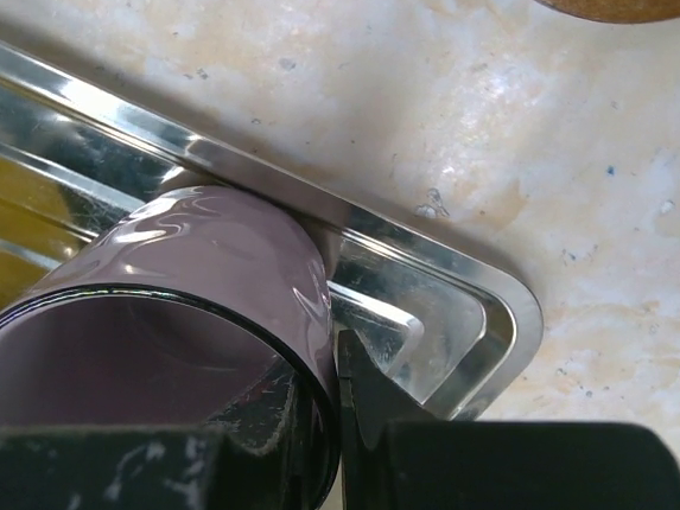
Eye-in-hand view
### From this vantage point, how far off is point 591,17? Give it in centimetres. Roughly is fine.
13 cm

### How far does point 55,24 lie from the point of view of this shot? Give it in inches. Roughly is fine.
6 in

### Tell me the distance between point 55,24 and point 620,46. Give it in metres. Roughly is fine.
0.17 m

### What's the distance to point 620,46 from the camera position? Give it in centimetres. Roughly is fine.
14 cm

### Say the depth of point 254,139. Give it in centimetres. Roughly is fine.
16 cm

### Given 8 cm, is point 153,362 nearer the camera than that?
No

